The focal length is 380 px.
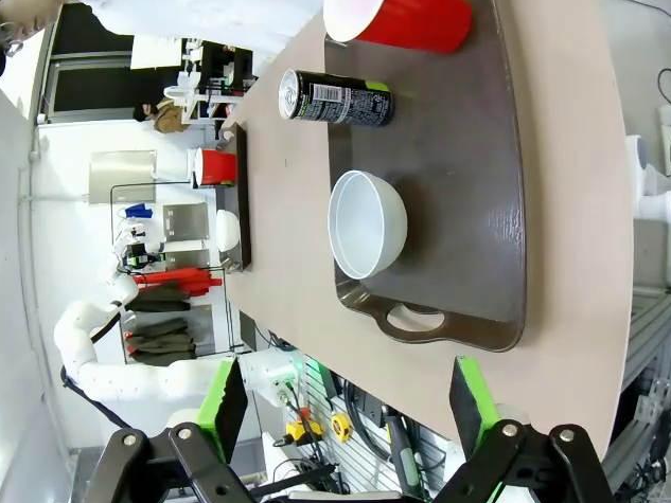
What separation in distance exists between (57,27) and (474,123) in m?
6.137

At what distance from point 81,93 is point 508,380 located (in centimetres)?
552.3

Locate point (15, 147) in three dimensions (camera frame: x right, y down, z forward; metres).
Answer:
(-3.651, -1.212, 3.174)

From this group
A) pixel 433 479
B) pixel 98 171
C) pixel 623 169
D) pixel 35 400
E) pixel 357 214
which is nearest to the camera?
pixel 623 169

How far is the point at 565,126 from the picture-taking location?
23.7 centimetres

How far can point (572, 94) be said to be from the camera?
0.227 meters

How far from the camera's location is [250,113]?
89.7 centimetres

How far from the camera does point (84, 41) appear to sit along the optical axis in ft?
12.887

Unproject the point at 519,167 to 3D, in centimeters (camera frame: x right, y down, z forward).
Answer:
(13.7, -6.3, 25.9)

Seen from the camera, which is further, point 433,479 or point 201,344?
point 201,344

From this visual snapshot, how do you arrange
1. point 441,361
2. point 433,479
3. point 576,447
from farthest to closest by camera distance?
point 433,479
point 441,361
point 576,447

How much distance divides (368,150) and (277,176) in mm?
336

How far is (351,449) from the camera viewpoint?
859 mm

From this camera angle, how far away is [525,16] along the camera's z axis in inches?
9.72

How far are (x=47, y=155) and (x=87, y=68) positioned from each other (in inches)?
51.33

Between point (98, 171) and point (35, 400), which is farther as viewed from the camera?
point (98, 171)

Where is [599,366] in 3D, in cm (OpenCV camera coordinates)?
(19.0, 8.2, 22.2)

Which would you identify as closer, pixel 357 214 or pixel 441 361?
pixel 441 361

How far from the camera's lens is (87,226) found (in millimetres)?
3950

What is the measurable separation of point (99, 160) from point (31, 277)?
165.7cm

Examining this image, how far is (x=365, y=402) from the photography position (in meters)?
0.768

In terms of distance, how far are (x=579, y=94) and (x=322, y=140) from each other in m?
0.406

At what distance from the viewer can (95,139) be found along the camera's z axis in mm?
4016
